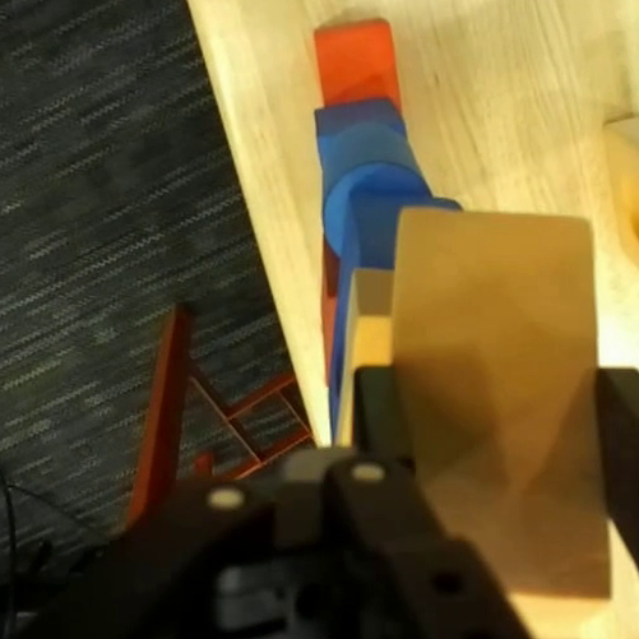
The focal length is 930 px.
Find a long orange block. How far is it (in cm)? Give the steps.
Position in the image: (353, 44)
Endpoints: (319, 74), (395, 64)
Apparent size = √((395 - 319)² + (74 - 64)²) = 77 px
True size ≈ 3.6 cm
Depth = focal length · true size / apparent size = 930 · 3.6 / 77 = 43.5 cm
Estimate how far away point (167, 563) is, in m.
0.10
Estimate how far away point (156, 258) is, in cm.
150.5
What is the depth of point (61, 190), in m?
1.46
